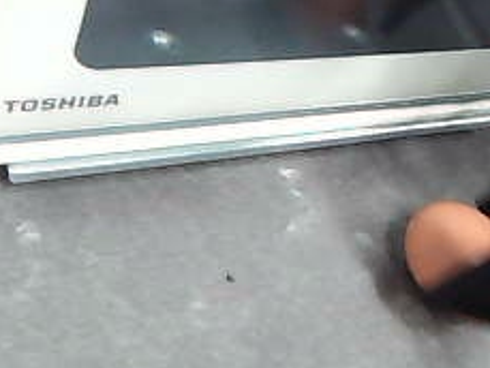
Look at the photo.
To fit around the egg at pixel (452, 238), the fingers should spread 3.9 centimeters.
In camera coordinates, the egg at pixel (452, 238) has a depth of 40.6 centimeters.
